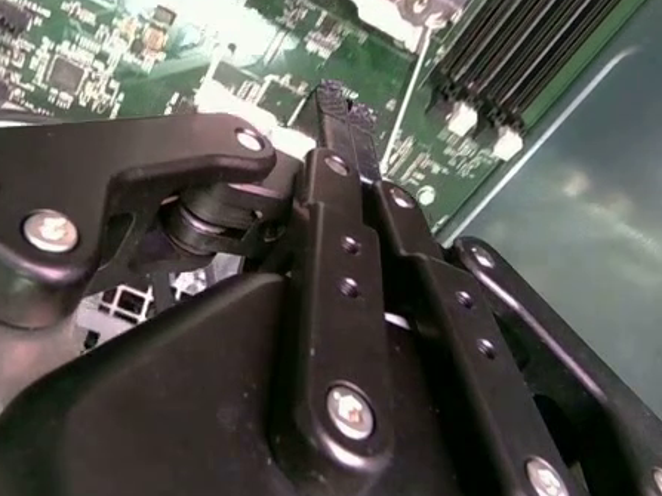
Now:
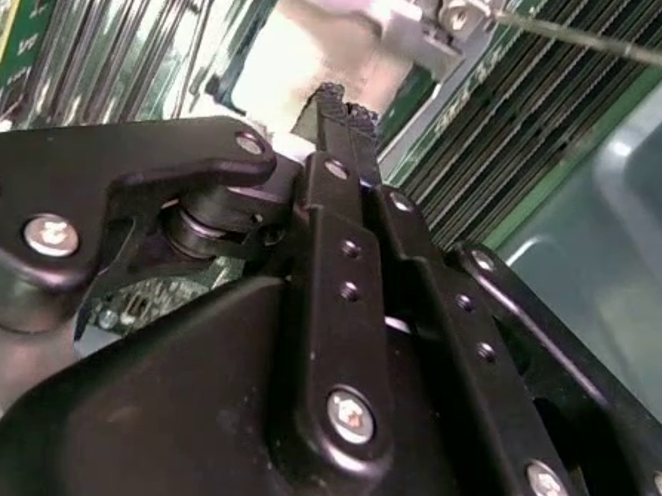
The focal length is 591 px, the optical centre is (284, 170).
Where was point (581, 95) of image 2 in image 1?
out of view
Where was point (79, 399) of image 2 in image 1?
on the gripper
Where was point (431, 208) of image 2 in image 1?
[519, 22]
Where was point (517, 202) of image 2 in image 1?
[606, 15]
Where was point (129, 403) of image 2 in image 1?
on the gripper
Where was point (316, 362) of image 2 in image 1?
on the gripper
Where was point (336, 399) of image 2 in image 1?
on the gripper
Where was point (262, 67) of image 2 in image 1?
out of view
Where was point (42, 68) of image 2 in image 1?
out of view
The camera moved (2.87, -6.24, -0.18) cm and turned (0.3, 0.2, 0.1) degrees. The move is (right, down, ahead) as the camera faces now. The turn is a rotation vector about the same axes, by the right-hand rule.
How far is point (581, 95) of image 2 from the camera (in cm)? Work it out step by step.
In image 1: out of view, so can't triangulate
Estimated depth: about 17.7 cm
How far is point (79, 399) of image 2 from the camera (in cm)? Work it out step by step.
In image 1: it moves with the camera, so can't triangulate
Estimated depth: about 5.7 cm
